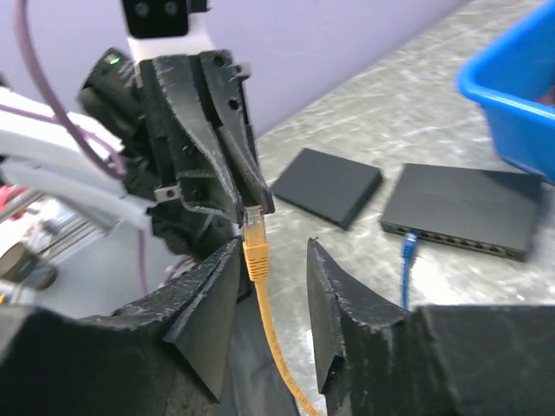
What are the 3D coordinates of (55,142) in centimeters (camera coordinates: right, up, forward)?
(-23.7, 6.6, 35.0)

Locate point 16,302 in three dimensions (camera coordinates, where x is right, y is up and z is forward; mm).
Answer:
(-606, -217, 764)

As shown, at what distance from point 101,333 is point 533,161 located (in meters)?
0.45

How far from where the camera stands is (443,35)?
0.65 metres

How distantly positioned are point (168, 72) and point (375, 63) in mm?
592

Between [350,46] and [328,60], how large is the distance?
0.05 meters

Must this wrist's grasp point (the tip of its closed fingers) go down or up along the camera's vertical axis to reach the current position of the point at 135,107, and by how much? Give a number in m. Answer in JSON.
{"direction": "up", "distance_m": 0.101}

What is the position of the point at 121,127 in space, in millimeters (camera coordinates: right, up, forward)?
(-143, 69, 298)

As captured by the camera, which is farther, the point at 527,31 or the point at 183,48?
the point at 527,31

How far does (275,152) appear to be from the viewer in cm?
66.5

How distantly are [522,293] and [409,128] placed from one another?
0.30 meters

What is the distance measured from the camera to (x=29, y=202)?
113.4 cm

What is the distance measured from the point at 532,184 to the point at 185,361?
0.42 meters

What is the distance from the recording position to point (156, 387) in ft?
0.20

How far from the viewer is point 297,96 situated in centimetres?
74.2

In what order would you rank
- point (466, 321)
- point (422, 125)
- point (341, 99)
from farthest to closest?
point (341, 99)
point (422, 125)
point (466, 321)

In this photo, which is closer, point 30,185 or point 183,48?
point 183,48

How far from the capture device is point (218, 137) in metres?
0.21

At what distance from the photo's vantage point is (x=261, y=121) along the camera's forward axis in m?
0.76

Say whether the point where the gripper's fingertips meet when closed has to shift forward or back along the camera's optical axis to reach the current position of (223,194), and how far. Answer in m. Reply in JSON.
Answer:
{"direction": "forward", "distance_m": 0.050}

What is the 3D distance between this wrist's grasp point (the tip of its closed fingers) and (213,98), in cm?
11.5

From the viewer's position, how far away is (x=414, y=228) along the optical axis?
1.322ft

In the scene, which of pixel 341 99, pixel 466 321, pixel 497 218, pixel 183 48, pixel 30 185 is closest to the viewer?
pixel 466 321

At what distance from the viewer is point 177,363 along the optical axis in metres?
0.07

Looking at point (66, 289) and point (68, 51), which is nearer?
point (68, 51)

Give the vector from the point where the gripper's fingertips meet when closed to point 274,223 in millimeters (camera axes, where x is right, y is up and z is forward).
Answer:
(-10, -9, 400)
